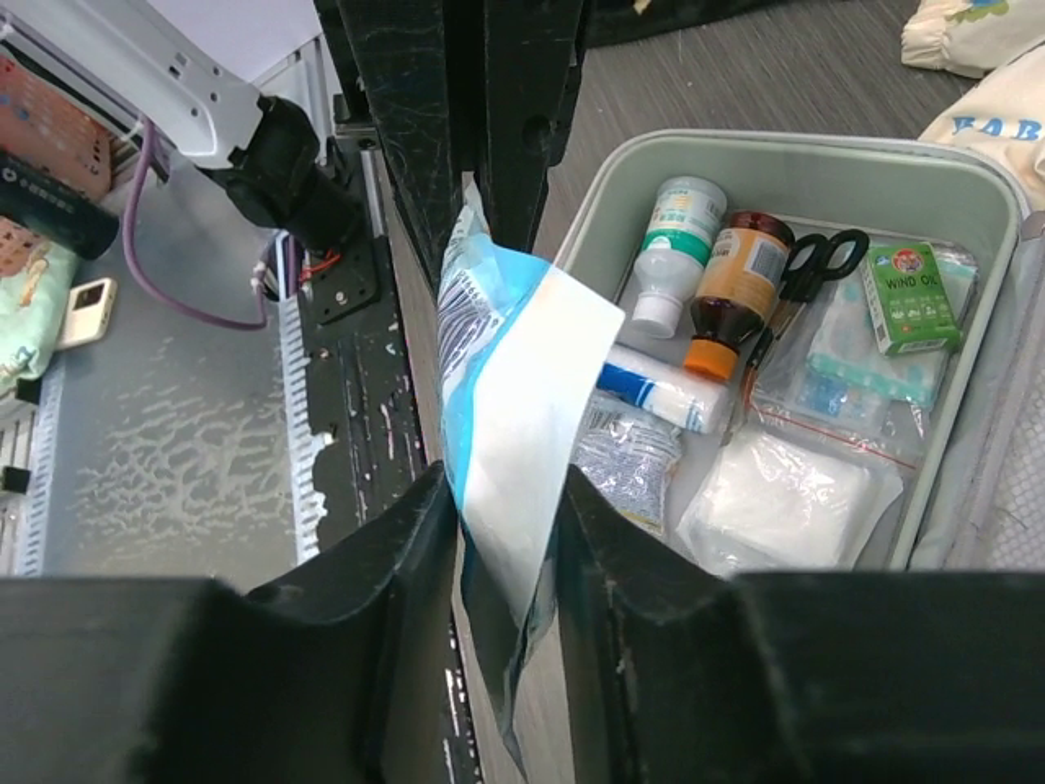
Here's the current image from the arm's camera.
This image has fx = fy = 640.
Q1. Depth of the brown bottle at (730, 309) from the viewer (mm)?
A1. 374 millimetres

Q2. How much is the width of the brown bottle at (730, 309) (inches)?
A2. 1.7 inches

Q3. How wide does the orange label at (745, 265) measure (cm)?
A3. 4.3 centimetres

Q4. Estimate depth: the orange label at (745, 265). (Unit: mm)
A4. 375 millimetres

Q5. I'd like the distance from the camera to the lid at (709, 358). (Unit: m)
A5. 0.377 metres

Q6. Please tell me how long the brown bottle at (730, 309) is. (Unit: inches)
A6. 4.0 inches

